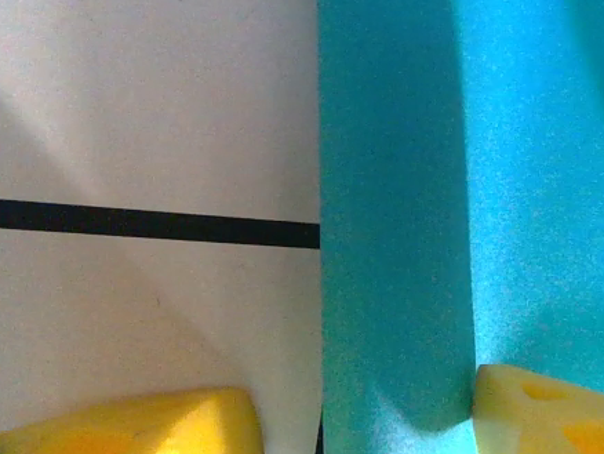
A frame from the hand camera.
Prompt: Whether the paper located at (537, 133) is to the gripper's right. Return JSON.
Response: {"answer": true}

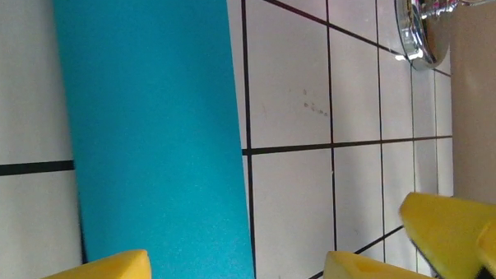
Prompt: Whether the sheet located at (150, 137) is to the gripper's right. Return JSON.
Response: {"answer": false}

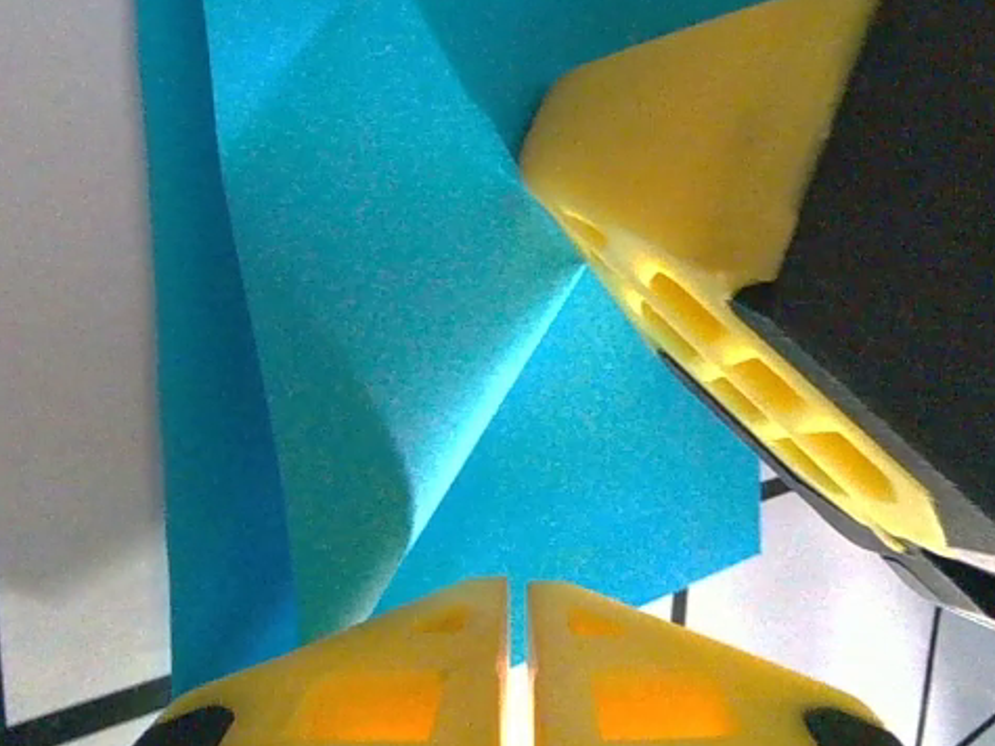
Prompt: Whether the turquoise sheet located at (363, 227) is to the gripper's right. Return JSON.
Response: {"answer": false}

